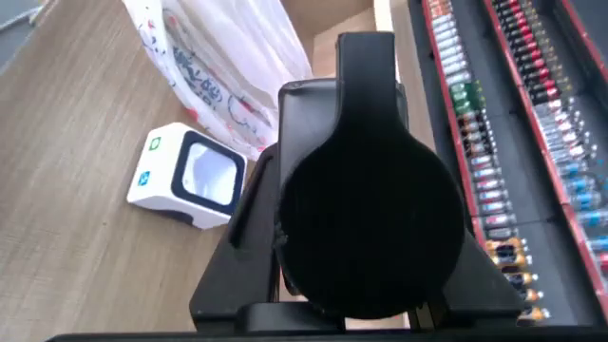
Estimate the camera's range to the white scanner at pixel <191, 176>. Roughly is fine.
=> 35 cm
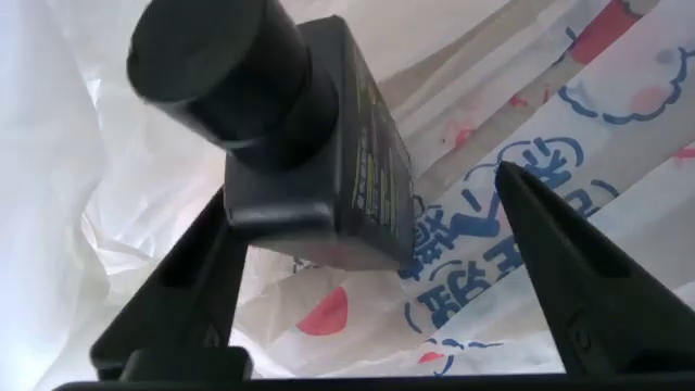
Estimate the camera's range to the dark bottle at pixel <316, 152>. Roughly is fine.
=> 8 cm
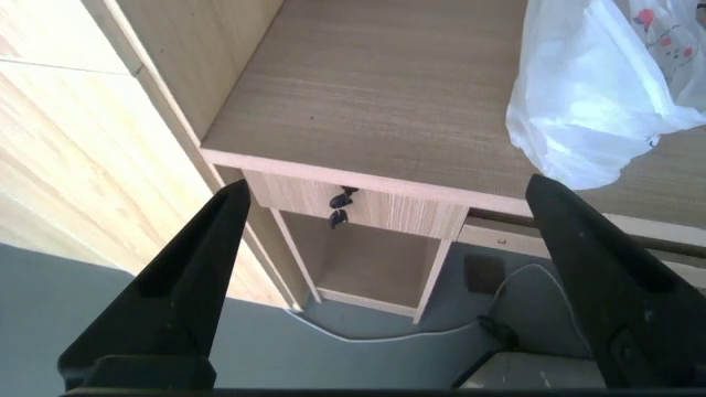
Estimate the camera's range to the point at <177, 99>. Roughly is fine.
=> 37 cm
